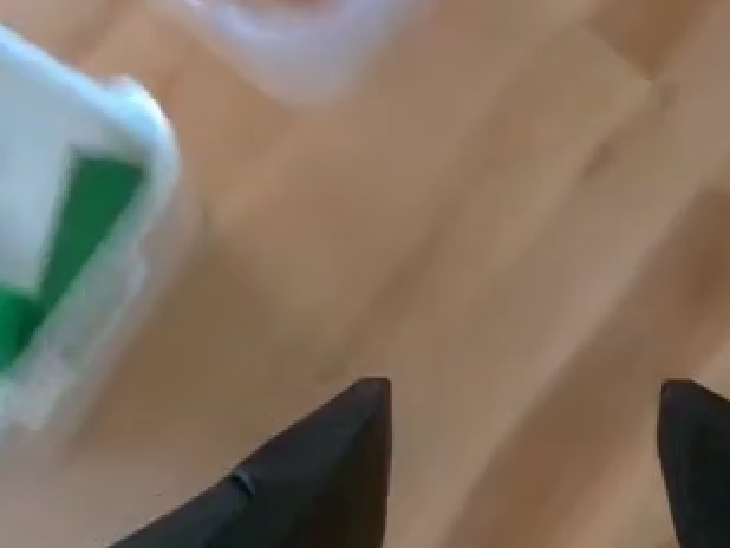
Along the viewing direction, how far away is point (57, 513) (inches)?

11.2 in.

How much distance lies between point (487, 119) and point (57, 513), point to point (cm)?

21.7 cm.

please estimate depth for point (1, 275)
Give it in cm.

29.8 cm.

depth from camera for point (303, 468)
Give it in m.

0.077 m.

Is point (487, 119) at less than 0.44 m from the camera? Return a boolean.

True

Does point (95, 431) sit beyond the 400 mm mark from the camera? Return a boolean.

False

